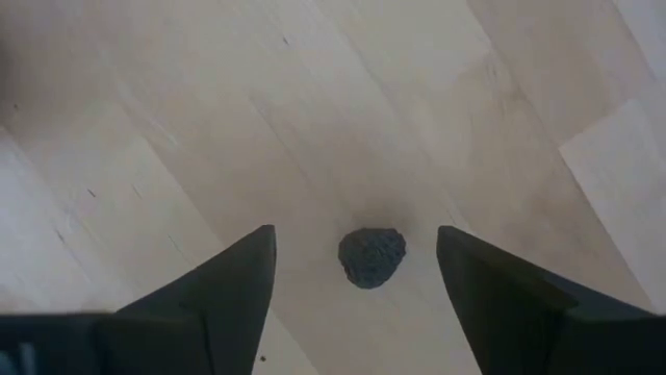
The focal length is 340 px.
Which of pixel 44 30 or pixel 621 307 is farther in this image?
pixel 44 30

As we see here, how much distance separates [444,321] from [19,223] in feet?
0.63

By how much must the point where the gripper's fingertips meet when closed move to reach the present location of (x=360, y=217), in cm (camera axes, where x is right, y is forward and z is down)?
(0.2, 3.6, -0.6)

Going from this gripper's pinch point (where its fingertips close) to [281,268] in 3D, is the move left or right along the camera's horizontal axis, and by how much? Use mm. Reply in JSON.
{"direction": "left", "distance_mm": 33}

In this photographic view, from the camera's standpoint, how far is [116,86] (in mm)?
142

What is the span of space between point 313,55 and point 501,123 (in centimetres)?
8.2

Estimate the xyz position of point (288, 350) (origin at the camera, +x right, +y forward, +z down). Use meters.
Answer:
(-0.019, 0.151, 0.073)

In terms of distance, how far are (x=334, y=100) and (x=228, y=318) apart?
0.332ft

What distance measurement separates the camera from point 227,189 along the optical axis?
0.15m

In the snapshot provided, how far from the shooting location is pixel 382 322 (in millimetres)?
149

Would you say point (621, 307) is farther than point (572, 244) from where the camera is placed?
No

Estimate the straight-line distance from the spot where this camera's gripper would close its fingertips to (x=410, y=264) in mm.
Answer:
46

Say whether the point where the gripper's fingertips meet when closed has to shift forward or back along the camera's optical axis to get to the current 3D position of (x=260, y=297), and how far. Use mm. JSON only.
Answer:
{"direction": "back", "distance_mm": 26}

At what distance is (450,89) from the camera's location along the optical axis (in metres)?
0.14

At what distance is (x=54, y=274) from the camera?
0.15 meters

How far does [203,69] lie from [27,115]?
3.09 inches

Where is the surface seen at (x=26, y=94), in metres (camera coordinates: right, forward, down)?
(-0.129, 0.143, -0.039)

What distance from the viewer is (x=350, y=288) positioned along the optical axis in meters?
0.15

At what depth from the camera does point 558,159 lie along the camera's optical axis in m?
0.14

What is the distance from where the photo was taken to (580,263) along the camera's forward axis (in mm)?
144

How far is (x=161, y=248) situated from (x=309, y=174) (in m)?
0.07

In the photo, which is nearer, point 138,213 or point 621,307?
point 621,307

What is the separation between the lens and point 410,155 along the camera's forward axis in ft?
0.47

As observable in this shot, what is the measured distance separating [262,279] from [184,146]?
0.09m

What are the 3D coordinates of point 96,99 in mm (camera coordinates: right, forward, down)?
(-100, 143, -37)
